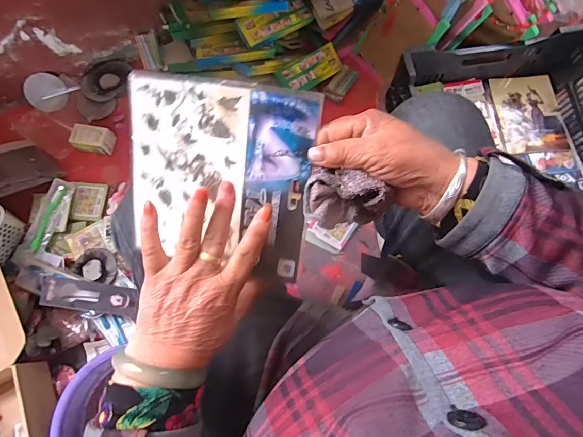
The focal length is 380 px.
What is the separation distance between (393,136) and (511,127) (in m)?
0.728

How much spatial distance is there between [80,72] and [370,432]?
43.07 inches

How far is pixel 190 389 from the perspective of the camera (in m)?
0.302

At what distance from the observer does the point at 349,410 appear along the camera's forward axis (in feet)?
0.710

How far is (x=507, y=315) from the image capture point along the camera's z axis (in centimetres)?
24.8

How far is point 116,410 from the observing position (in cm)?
27.8

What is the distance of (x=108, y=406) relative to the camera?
281 millimetres

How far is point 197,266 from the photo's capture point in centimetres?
30.0

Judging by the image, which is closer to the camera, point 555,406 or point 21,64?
point 555,406

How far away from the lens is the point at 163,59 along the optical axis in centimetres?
99.2

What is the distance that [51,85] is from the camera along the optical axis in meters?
0.951

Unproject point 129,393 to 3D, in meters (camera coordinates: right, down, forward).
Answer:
(-0.122, 0.131, 0.284)

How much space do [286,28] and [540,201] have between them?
2.603 feet

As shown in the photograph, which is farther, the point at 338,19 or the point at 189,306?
the point at 338,19

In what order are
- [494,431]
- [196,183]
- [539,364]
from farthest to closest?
[196,183]
[539,364]
[494,431]

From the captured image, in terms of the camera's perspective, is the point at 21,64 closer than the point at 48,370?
No

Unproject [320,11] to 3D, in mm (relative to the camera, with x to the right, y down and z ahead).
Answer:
(68, -496, 904)

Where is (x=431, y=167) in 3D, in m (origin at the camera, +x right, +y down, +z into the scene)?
(0.108, -0.040, 0.292)

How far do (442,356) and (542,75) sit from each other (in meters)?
0.942

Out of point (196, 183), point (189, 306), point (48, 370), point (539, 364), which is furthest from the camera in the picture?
point (48, 370)

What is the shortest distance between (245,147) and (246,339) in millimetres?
204

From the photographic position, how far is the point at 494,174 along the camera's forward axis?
0.286 metres

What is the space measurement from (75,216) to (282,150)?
2.485ft
